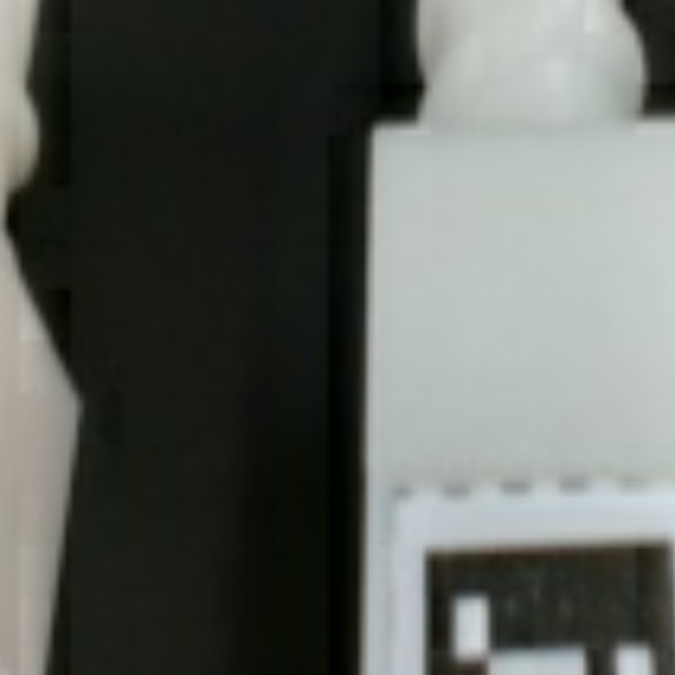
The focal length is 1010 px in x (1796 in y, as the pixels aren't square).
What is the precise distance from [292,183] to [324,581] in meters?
0.029

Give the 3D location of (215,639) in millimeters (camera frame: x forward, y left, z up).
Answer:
(113, 13, -18)

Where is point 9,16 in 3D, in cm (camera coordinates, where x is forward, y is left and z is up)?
(11.5, 3.4, 1.9)

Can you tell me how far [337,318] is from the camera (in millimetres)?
121

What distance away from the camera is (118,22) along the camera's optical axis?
0.135 meters

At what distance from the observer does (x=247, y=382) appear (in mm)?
120

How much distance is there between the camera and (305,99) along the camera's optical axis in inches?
5.08

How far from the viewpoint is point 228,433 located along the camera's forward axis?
0.119 metres

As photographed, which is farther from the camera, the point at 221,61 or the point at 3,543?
the point at 221,61

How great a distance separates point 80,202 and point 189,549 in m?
0.029

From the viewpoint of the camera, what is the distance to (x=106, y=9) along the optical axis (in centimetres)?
13.6

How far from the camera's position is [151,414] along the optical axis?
0.120 metres

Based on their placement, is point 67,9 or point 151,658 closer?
point 151,658

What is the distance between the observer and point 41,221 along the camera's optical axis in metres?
0.128

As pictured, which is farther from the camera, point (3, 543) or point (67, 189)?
point (67, 189)

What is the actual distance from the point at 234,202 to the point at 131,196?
0.48 inches

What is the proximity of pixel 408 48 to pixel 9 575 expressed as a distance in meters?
0.058

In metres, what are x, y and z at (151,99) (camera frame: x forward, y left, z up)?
(0.131, 0.023, 0.017)

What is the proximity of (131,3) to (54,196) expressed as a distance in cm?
1.8

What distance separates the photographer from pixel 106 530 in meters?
0.117

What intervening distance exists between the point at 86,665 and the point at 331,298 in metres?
0.035
